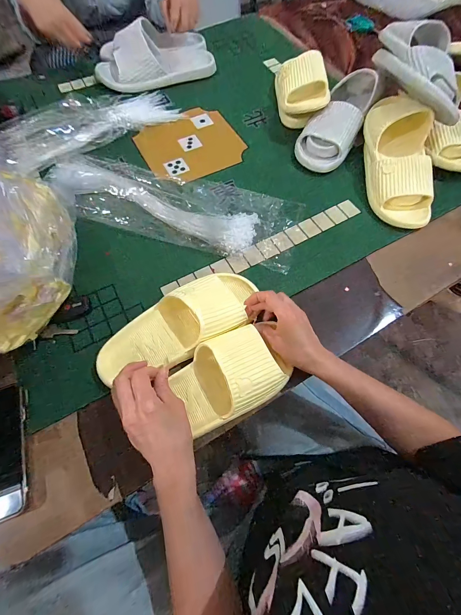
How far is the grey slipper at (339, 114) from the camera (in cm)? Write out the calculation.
Opposite edges: (374, 69), (307, 170)
Actual size across the view ≈ 25.1 cm
Size in the image = √((374 − 307)² + (170 − 69)²) = 121 px
Focal length ≈ 270 px
Distance = focal length × actual size / size in the image = 270 × 25.1 / 121 = 56.0 cm
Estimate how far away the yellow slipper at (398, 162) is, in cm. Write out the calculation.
Opposite edges: (400, 94), (400, 228)
Actual size across the view ≈ 24.9 cm
Size in the image = 228 − 94 = 134 px
Distance = focal length × actual size / size in the image = 270 × 24.9 / 134 = 50.2 cm
